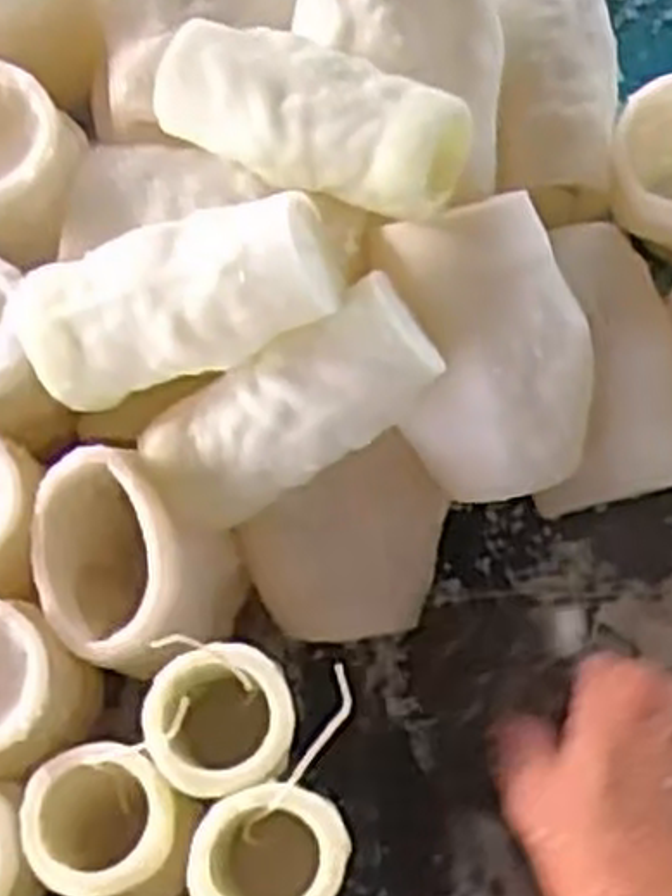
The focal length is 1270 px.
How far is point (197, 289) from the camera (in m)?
0.445
